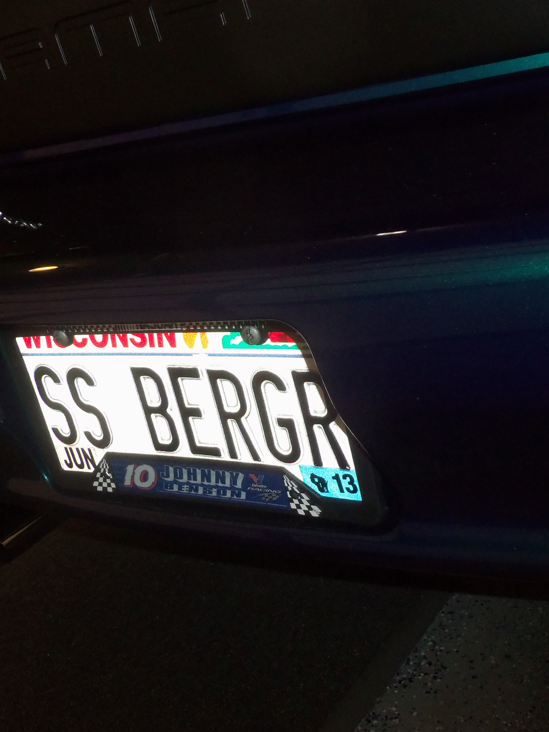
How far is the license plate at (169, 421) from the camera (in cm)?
66.3
